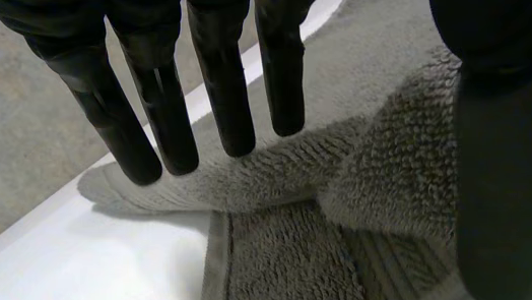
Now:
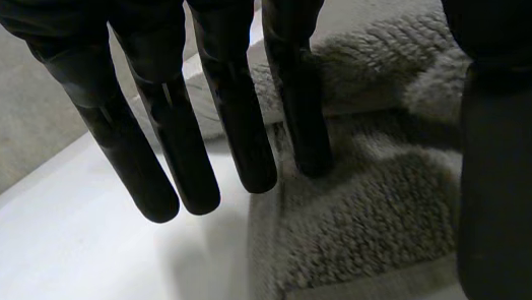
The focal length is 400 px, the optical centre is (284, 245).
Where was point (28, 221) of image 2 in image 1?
[7, 282]
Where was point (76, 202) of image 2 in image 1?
[53, 263]
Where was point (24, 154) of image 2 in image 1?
[4, 208]
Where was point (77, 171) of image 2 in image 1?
[55, 228]
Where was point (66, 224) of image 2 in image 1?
[43, 287]
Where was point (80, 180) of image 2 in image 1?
[58, 239]
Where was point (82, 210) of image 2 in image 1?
[59, 272]
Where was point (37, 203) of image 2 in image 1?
[15, 263]
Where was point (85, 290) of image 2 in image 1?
out of view
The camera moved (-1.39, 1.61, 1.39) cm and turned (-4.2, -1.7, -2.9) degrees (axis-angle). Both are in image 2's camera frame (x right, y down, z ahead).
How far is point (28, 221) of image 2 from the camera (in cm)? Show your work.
In image 1: (7, 282)
Lens distortion: small
With the camera's turn undone = (7, 282) rotated by (4.2, 1.7, 2.9) degrees = (24, 239)
Disparity in y = 239 - 221 = 18 px
Pixels from centre = 239 - 245 = -6 px
Depth = (focal length * move down - pixels from centre * move ahead) / disparity = (400 * 1.61 - (-6) * 1.39) / 18 = (644 - (-8.34)) / 18 = 652.34 / 18 = 36.2 cm
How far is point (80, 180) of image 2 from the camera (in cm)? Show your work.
In image 1: (58, 239)
Lens distortion: small
With the camera's turn undone = (58, 239) rotated by (4.2, 1.7, 2.9) degrees = (74, 199)
Disparity in y = 199 - 180 = 19 px
Pixels from centre = 199 - 245 = -46 px
Depth = (focal length * move down - pixels from centre * move ahead) / disparity = (400 * 1.61 - (-46) * 1.39) / 19 = (644 - (-63.94)) / 19 = 707.94 / 19 = 37.3 cm
